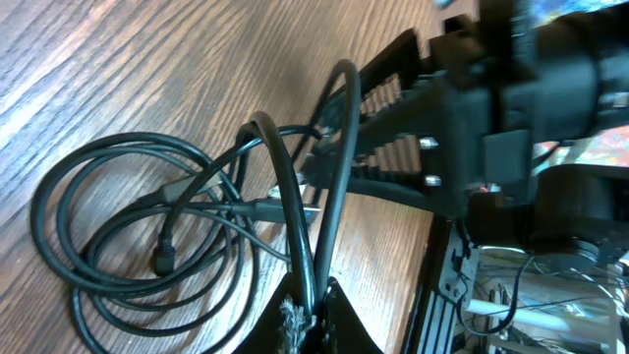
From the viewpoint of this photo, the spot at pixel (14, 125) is 162 millimeters away.
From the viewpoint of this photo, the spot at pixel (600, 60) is 133 millimeters away.
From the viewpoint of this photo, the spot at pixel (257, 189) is 244 millimeters away.
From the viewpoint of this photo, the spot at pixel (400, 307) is 334 millimeters away.
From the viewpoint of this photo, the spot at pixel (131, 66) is 197 millimeters away.
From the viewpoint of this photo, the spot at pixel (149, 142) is 193 millimeters away.
